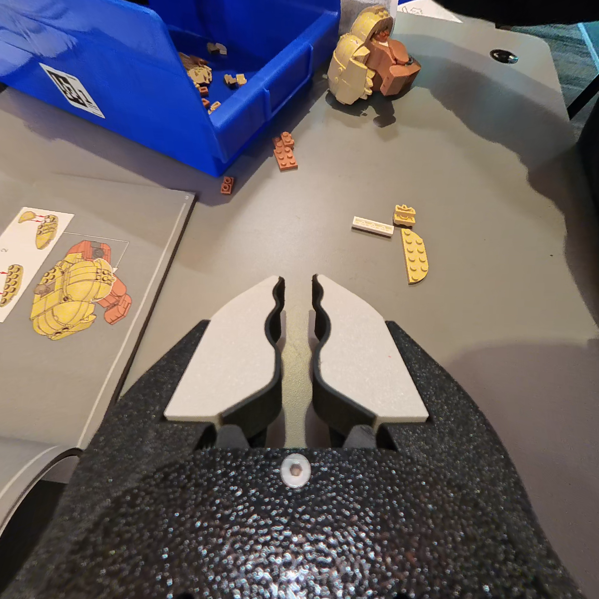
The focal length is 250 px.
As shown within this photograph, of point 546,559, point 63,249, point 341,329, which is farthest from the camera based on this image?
point 63,249

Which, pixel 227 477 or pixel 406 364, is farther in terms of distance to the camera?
pixel 406 364

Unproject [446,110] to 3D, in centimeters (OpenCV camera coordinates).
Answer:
(15.8, -20.4, 27.1)

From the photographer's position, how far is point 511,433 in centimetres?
14.6

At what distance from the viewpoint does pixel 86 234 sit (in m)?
0.18

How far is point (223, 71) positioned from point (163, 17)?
0.419ft

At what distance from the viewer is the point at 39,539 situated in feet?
0.38

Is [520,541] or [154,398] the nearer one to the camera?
[520,541]

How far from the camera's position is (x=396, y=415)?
6.3 cm

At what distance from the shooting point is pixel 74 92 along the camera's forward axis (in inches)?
7.99

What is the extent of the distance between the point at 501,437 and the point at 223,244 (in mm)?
217

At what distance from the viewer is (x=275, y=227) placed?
0.20 m

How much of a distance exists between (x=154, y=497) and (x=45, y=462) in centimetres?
10.7

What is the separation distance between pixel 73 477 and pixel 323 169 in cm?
24.3

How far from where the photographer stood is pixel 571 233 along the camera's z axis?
20.9cm

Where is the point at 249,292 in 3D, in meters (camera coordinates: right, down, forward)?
(-0.022, -0.003, 0.110)

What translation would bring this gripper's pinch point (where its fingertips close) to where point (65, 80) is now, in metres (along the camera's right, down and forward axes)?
(-0.180, -0.159, 0.052)

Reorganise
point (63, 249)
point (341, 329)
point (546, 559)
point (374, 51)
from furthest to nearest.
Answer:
1. point (374, 51)
2. point (63, 249)
3. point (341, 329)
4. point (546, 559)

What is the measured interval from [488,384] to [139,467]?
0.18m

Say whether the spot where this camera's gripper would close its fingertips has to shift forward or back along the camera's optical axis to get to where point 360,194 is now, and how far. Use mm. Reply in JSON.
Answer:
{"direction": "forward", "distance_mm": 74}

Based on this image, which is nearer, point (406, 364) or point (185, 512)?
point (185, 512)

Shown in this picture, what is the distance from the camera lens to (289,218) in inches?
7.96

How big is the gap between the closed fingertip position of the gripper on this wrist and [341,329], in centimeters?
5.9

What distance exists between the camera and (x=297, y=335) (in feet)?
0.54

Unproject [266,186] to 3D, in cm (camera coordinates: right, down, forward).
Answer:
(-2.8, -9.7, 21.5)

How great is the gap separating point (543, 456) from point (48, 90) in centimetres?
45.4

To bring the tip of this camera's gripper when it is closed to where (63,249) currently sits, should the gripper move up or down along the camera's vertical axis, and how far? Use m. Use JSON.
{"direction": "up", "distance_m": 0.024}
